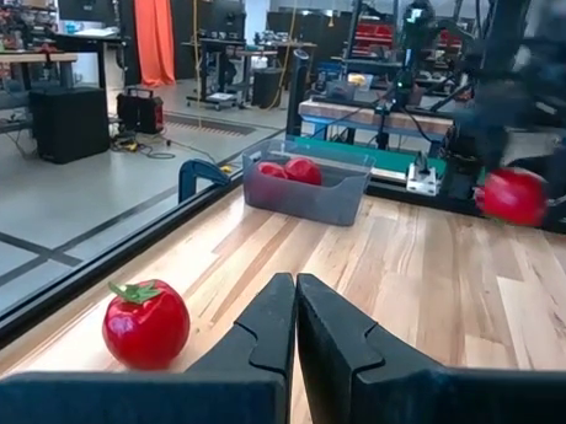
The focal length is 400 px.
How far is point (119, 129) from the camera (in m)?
4.499
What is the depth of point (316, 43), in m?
5.034
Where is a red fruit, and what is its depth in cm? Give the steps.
Position in the image: (148, 318)
Edges: (103, 325), (188, 325)
Apparent size = 188 - 103 = 85 px
Real size ≈ 6.3 cm
Distance from the camera = focal length * real size / apparent size = 400 * 6.3 / 85 = 29.6 cm
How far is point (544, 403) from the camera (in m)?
0.035
